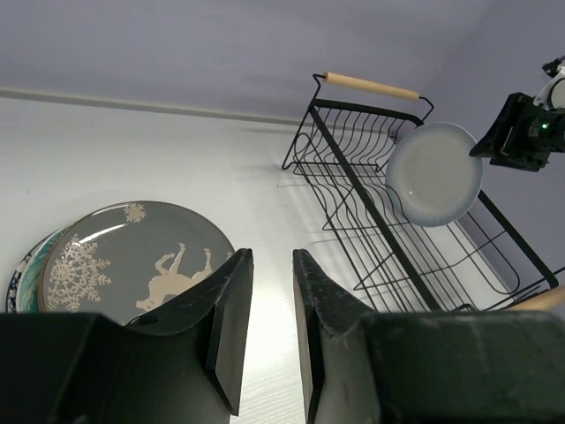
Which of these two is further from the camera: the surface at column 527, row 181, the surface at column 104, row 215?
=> The surface at column 527, row 181
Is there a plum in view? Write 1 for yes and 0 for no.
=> 0
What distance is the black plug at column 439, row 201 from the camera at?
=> No black plug in view, so I can't say.
